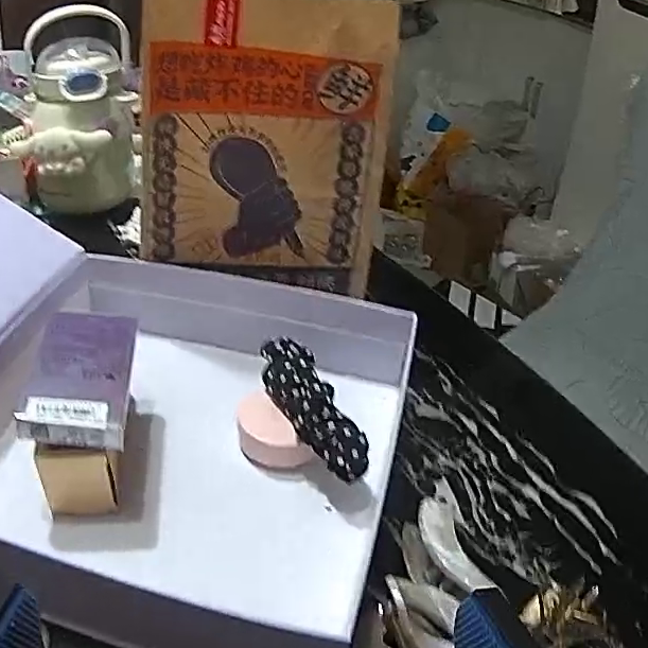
the depth at the brown printed paper bag located at (264, 85)?
A. 72.9 cm B. 34.5 cm C. 23.7 cm D. 50.1 cm
Answer: B
Camera distance of the black polka-dot hair clip?
A. 74.6 cm B. 163.6 cm C. 34.0 cm D. 358.6 cm
Answer: C
Give the depth of the purple carton relative to the camera.
A. 53.5 cm B. 29.6 cm
Answer: B
